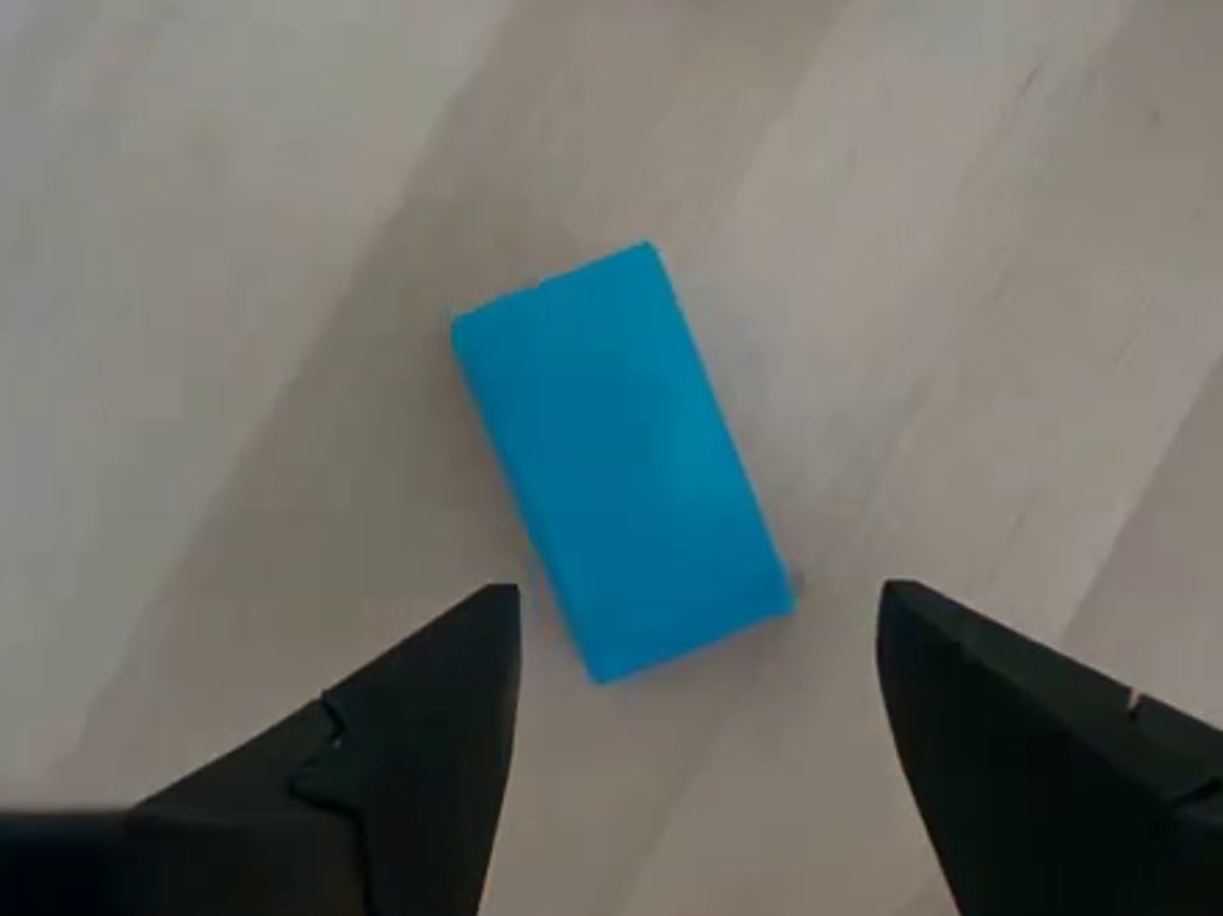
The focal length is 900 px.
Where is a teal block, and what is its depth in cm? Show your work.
Position in the image: (623, 460)
Edges: (546, 276), (695, 649)
Span in the image = √((695 − 546)² + (649 − 276)²) = 402 px
Physical span ≈ 6.2 cm
Distance from the camera = focal length × physical span / span in the image = 900 × 6.2 / 402 = 13.9 cm
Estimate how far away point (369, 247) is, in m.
0.150
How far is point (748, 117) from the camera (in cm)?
15.6
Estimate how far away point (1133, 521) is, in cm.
16.6
